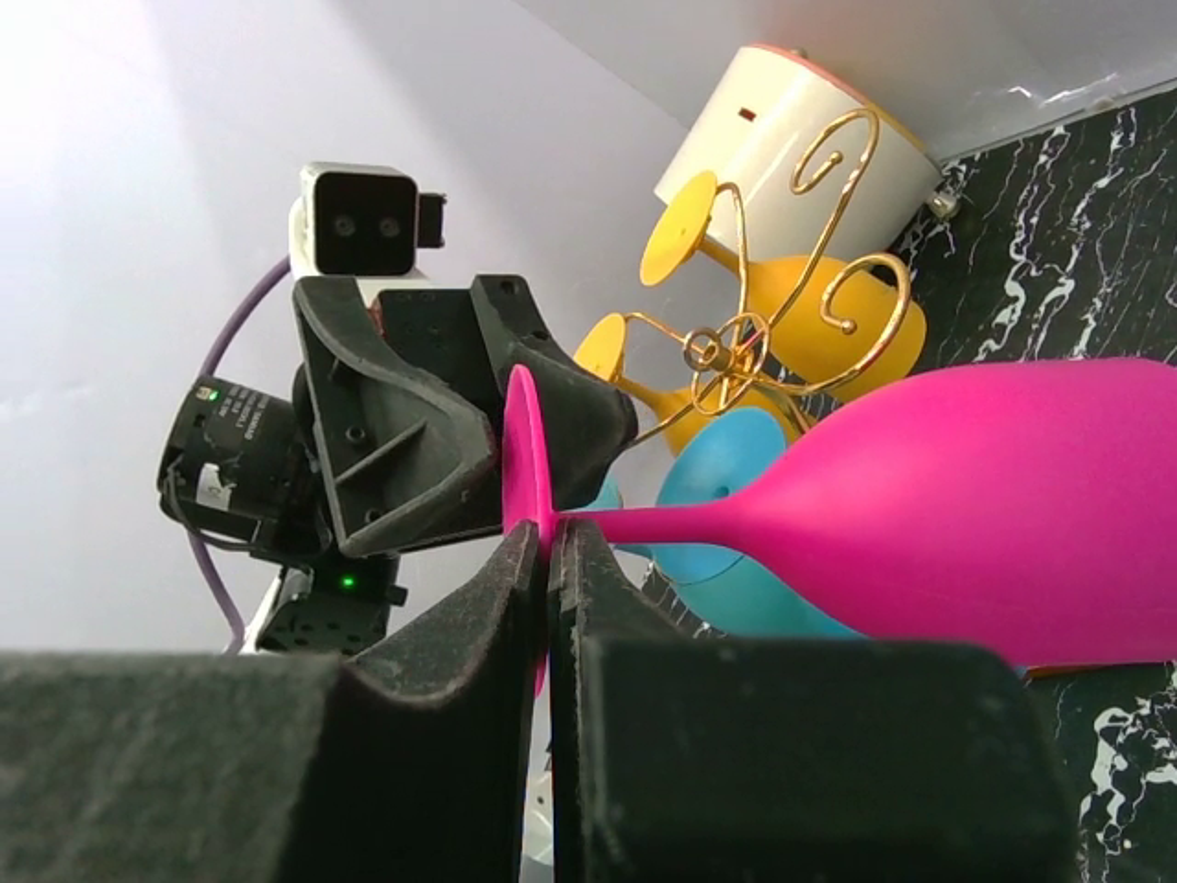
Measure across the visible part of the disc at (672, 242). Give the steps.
Actual size ≈ 7.3 cm
Opposite edges: (648, 286), (713, 172)
Apparent size = √((713 − 648)² + (286 − 172)²) = 131 px
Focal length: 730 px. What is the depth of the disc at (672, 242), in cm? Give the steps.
Distance from the camera = focal length × actual size / apparent size = 730 × 7.3 / 131 = 40.7 cm
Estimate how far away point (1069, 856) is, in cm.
2.9
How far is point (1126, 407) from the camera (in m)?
0.158
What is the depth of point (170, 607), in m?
0.766
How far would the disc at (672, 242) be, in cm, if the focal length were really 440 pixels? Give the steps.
Distance from the camera = focal length × actual size / apparent size = 440 × 7.3 / 131 = 24.5 cm
